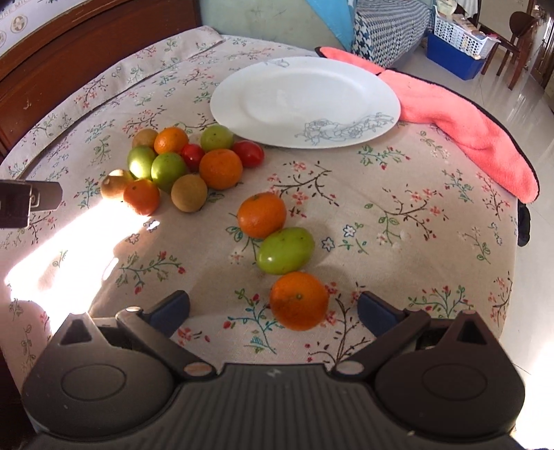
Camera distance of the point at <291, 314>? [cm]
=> 13.1
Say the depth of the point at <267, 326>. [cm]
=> 14.8
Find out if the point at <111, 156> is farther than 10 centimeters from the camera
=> yes
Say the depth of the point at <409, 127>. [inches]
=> 9.7
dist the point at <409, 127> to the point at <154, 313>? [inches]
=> 11.7
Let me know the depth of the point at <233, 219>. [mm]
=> 184
